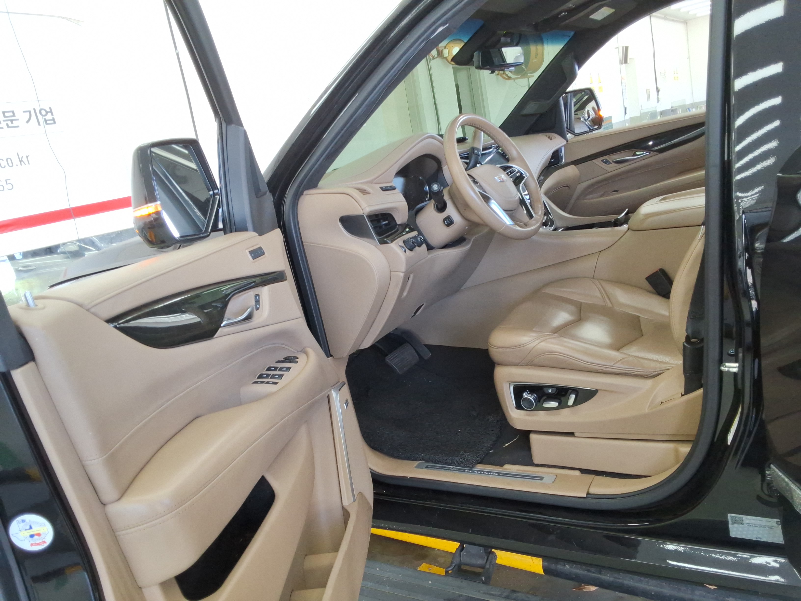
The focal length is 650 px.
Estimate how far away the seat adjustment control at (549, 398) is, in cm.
155.0
